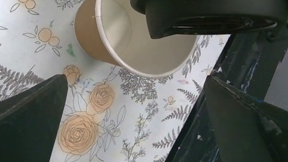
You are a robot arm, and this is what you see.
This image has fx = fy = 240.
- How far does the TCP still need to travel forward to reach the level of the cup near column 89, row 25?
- 40 mm
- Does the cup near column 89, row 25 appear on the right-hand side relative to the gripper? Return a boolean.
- false
